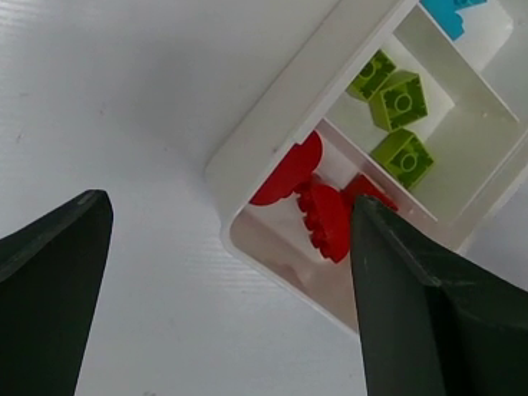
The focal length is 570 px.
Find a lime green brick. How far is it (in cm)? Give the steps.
Pixel: (405, 158)
Edge pixels: (386, 139), (423, 175)
Span in pixels = √((423 - 386)² + (175 - 139)²) = 52 px
Physical span ≈ 3.9 cm
Distance = focal length × physical span / span in pixels = 570 × 3.9 / 52 = 42.8 cm
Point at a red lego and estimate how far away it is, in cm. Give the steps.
Pixel: (296, 167)
Edge pixels: (264, 206), (320, 139)
Span in pixels = √((320 - 264)² + (206 - 139)²) = 87 px
Physical span ≈ 5.6 cm
Distance = focal length × physical span / span in pixels = 570 × 5.6 / 87 = 36.7 cm
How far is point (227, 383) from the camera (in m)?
0.43
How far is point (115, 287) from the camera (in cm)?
38.3
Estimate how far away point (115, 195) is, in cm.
36.7
